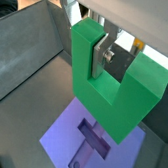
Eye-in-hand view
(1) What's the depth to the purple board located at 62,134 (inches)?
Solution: 12.2 inches
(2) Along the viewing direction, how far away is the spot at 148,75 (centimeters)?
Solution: 9.4 centimeters
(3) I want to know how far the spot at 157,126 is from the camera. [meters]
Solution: 0.352 meters
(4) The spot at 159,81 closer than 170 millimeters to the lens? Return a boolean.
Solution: true
